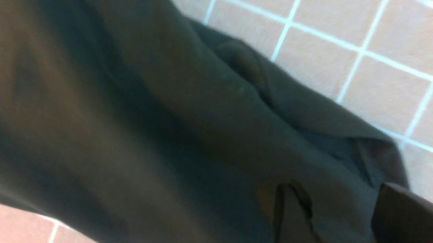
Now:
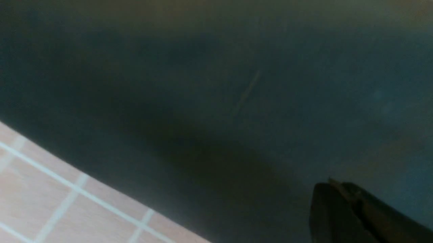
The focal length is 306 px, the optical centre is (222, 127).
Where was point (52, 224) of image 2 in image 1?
out of view
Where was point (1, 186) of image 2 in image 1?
out of view
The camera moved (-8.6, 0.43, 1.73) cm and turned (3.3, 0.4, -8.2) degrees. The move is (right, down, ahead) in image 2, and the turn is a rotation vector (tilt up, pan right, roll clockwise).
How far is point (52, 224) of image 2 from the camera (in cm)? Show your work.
Same point in image 1: out of view, so can't triangulate
Depth by eye ≈ 20.2 cm
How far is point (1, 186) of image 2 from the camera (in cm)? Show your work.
Same point in image 1: out of view, so can't triangulate
Depth by eye ≈ 20.1 cm
